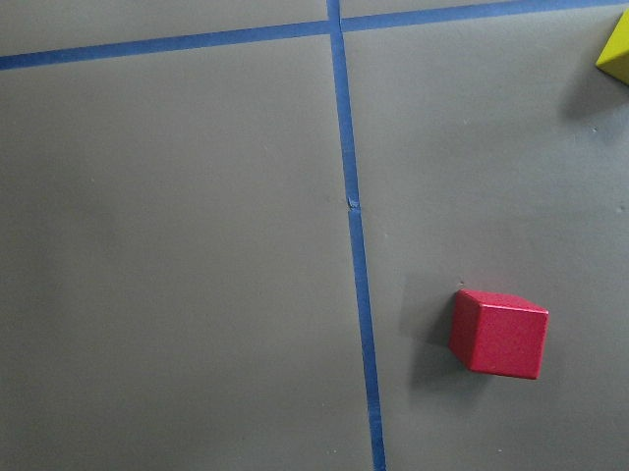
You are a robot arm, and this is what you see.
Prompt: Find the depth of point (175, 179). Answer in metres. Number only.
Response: 0.345

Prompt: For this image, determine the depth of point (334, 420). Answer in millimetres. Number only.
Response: 362

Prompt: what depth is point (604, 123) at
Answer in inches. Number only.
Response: 13.6

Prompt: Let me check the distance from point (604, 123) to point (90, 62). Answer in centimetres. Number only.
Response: 38.9

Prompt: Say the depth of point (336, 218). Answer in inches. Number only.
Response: 13.8

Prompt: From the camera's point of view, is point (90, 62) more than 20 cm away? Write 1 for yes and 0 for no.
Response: 1

